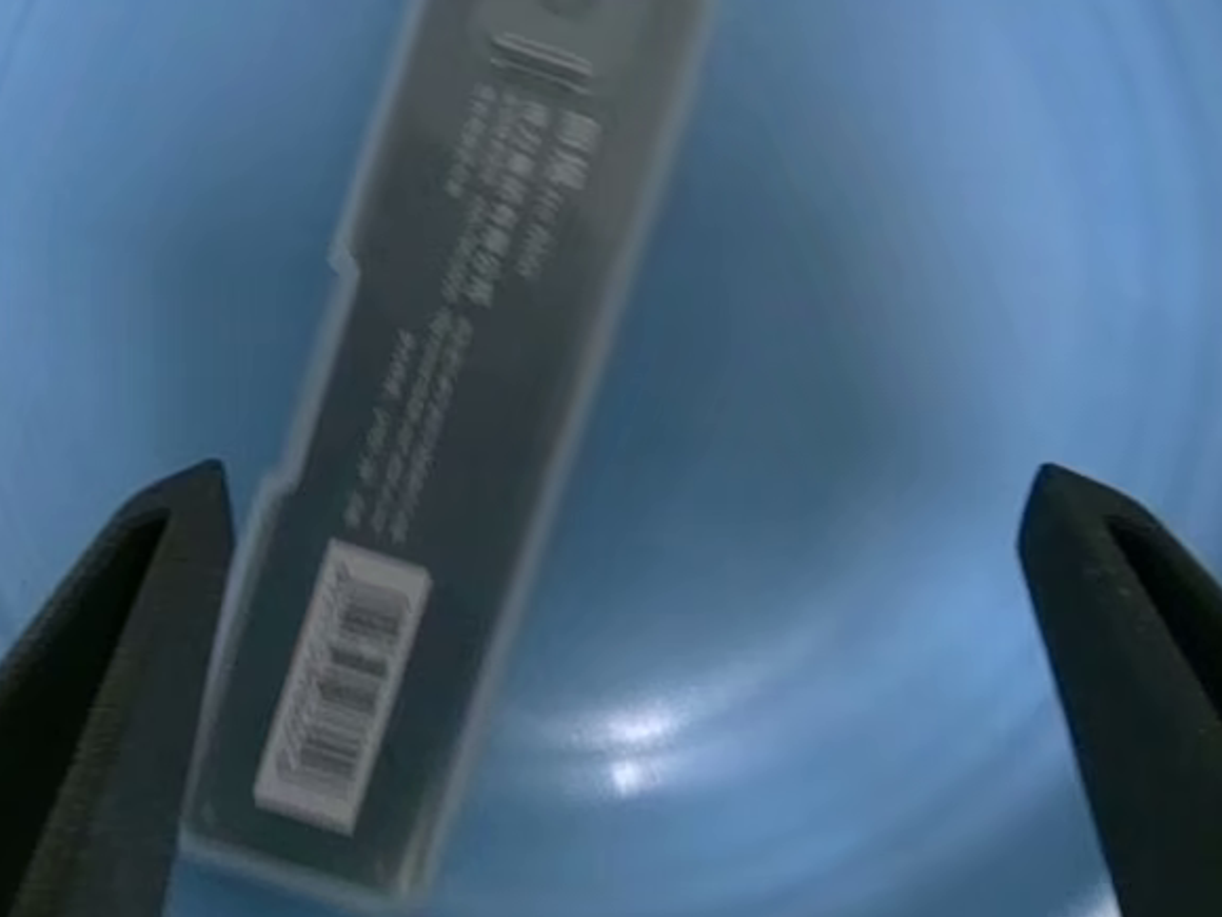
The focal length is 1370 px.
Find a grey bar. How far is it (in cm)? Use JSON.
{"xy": [462, 386], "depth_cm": 17.0}
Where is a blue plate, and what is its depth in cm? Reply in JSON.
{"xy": [1037, 226], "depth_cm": 18.5}
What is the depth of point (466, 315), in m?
0.169
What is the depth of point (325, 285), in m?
0.188
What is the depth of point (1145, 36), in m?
0.177
